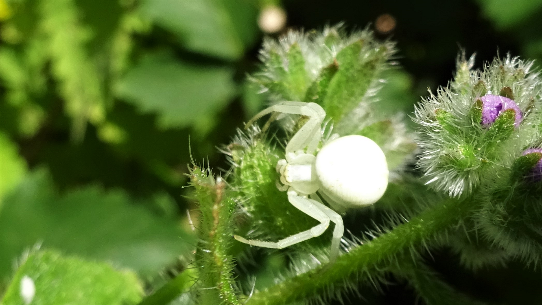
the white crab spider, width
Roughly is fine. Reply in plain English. I'd put it at 17 millimetres.
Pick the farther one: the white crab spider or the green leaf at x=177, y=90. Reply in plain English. The more distant is the green leaf.
